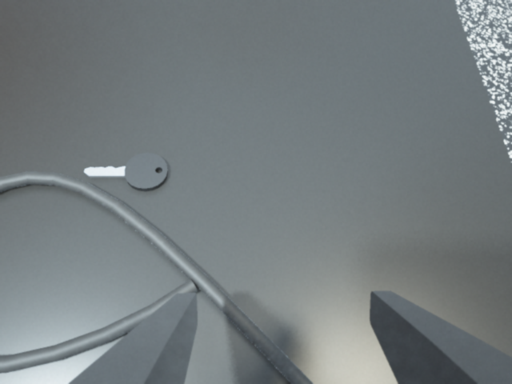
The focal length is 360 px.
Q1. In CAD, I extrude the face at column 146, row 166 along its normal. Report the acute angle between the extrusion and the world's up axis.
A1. About 0°.

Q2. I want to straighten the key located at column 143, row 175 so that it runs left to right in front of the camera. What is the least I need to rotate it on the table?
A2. About 23°.

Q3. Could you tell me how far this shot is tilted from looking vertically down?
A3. About 30°.

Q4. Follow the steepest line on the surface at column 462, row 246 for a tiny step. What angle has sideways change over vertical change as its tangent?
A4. About 90°.

